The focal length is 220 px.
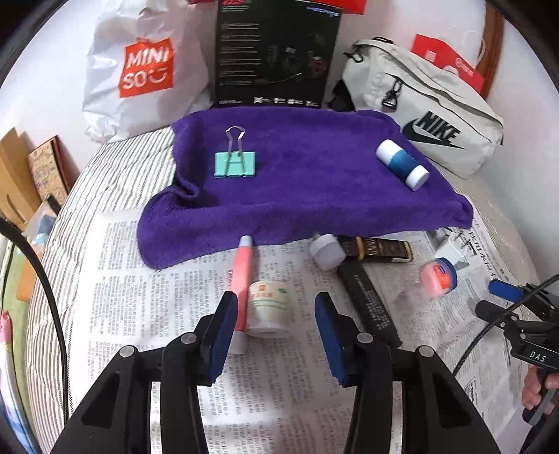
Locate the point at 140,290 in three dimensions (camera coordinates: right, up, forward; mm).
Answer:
(-107, -38, 142)

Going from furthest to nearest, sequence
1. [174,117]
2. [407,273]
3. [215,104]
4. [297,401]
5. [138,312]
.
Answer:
[215,104] → [174,117] → [407,273] → [138,312] → [297,401]

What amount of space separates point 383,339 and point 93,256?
259 mm

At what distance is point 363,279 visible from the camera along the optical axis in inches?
6.16

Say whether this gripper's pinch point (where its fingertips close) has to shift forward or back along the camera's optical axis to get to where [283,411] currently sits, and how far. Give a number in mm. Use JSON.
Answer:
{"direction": "back", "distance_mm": 26}

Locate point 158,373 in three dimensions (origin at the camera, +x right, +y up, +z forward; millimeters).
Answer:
(-45, -50, 62)

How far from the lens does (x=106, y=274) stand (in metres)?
0.144

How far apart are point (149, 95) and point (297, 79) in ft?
0.837

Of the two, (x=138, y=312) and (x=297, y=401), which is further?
(x=138, y=312)

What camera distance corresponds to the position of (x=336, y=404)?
0.354 feet

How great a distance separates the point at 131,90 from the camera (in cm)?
19.6

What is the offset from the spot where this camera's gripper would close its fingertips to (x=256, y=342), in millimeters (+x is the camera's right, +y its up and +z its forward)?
(-13, -33, 3)

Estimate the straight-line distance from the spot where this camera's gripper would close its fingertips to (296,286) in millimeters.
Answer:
35

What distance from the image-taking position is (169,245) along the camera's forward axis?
149 millimetres

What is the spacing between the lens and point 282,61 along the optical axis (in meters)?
0.275

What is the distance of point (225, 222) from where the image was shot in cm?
15.1

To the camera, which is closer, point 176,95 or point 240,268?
point 240,268

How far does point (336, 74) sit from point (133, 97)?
42.2 centimetres

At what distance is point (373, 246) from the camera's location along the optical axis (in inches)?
6.90

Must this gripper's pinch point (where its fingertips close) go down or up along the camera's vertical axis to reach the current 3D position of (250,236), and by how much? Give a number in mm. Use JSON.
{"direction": "up", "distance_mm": 40}

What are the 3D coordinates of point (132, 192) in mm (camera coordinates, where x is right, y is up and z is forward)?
(-169, 59, 206)

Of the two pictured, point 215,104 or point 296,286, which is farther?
point 215,104

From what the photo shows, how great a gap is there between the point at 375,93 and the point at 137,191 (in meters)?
0.406

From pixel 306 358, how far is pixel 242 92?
16.02 inches

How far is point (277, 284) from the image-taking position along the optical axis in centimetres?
14.0

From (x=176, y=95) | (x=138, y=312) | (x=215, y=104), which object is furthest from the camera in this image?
(x=215, y=104)

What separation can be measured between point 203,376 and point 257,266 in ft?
0.359
